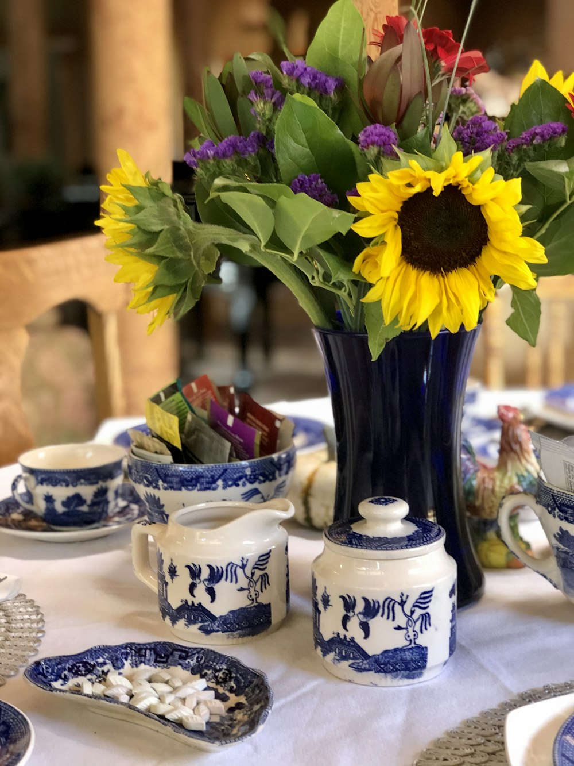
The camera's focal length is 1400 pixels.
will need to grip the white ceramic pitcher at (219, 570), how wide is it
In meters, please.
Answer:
0.111 m
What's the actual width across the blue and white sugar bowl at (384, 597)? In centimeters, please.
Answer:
10.5 cm
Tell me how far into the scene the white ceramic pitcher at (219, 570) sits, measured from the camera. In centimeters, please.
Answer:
109.5 cm
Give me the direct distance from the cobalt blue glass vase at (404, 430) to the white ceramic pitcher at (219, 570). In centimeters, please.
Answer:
19.2 cm
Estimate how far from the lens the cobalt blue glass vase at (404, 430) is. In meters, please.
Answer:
1.148 m
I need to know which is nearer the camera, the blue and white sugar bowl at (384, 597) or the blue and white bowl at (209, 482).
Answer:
The blue and white sugar bowl
